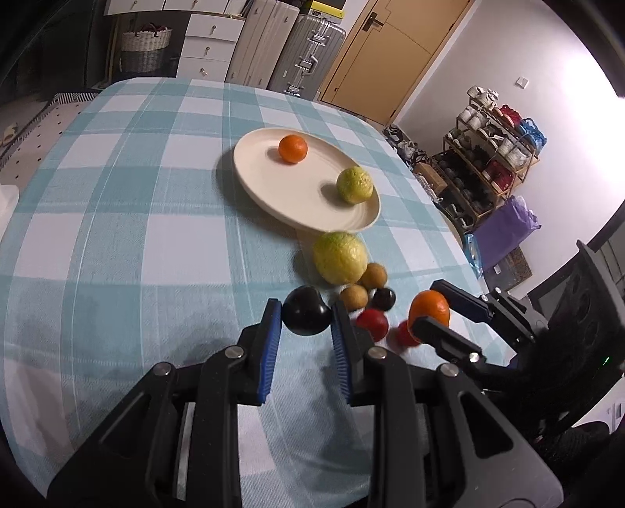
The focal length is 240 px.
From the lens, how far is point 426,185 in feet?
5.44

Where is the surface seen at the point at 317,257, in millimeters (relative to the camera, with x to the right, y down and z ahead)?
(11, 13, 248)

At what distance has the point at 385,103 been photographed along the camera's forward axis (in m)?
2.44

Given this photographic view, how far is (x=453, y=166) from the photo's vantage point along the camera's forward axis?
1811 mm

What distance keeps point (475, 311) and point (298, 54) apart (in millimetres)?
1933

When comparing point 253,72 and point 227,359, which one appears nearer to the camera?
point 227,359

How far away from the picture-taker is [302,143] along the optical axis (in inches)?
13.70

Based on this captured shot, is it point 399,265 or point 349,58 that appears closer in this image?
point 399,265

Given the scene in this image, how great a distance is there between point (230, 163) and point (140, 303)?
22.9 cm

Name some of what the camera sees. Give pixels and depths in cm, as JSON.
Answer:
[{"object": "checked worktop", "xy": [117, 195], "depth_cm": 21.2}, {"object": "large yellow-green citrus", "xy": [340, 257], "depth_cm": 23.3}, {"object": "green citrus", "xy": [354, 184], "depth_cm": 32.5}, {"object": "dark plum", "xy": [306, 316], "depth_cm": 11.9}, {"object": "small orange", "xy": [293, 148], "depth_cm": 34.2}, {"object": "small dark fruit", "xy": [384, 299], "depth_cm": 25.5}]

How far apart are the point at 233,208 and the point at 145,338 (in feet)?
0.58

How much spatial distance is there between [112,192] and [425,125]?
9.683 feet

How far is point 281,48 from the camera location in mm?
1312

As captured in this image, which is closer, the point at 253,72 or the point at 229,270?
the point at 229,270

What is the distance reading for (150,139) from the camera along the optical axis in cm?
28.4

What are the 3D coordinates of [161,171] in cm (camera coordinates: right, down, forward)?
(-18.7, -9.4, 25.8)

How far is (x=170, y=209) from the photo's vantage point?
23.5cm

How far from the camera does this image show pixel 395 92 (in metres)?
2.32
